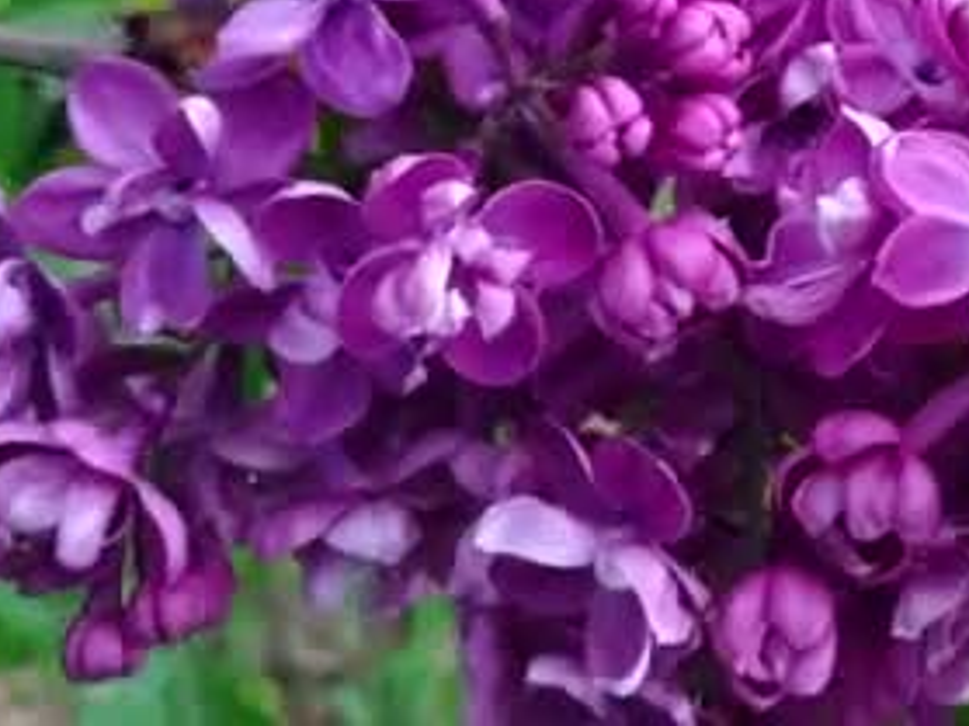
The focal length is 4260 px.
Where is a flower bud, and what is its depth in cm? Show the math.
Position in the image: (863, 495)
Edges: (817, 425), (904, 564)
Apparent size = sqrt((904 - 817)^2 + (564 - 425)^2) = 164 px
True size ≈ 1.1 cm
Distance from the camera = focal length * true size / apparent size = 4260 * 1.1 / 164 = 28.6 cm
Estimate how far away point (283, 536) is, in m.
0.313
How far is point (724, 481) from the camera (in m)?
0.316
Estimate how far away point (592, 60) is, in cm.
30.7
